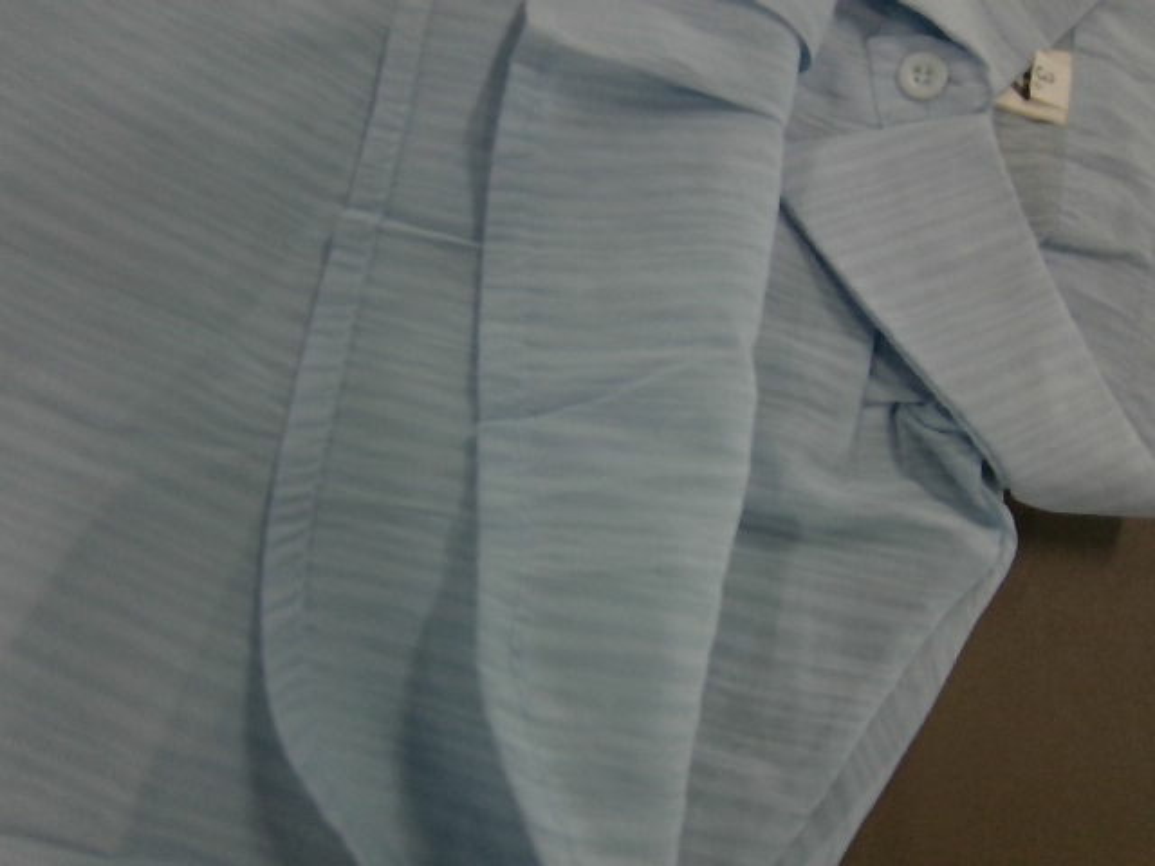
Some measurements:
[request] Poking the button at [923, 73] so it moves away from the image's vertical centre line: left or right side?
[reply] Left
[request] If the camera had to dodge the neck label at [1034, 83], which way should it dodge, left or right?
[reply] Left
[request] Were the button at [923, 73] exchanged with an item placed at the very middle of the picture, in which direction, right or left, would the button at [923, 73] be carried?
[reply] Left
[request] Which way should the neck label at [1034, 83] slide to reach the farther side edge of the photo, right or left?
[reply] Left
